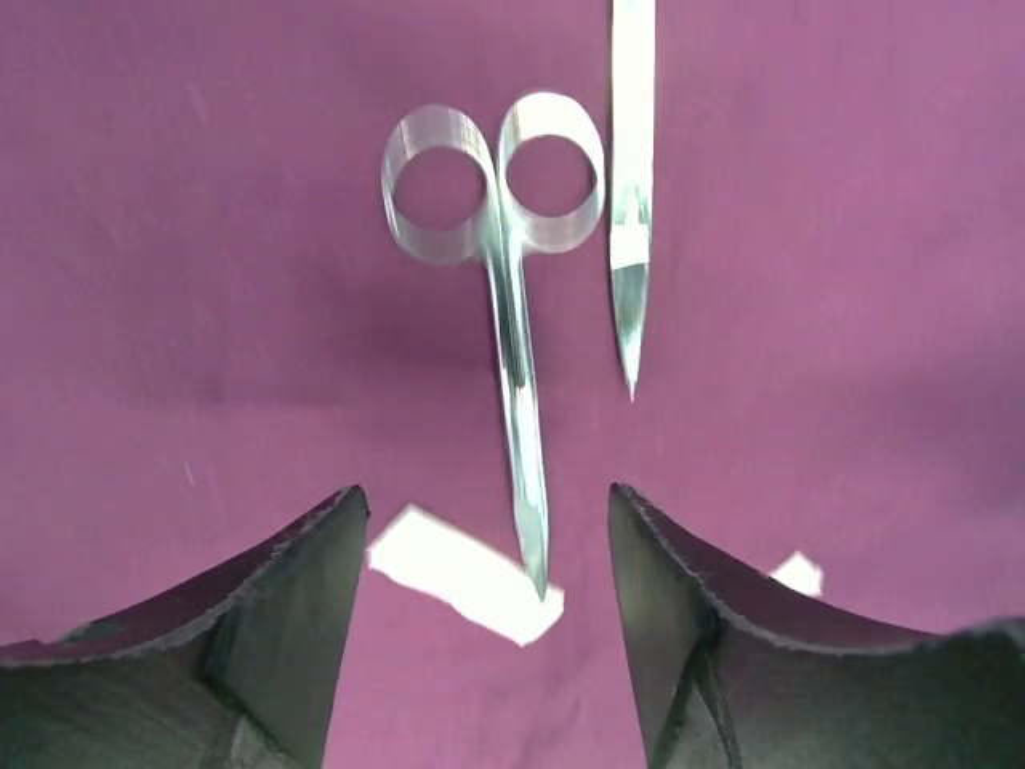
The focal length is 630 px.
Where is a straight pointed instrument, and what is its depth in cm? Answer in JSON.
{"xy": [631, 161], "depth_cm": 15.7}
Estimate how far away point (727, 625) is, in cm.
7.1
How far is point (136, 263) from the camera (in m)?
0.15
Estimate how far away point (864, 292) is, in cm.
18.3
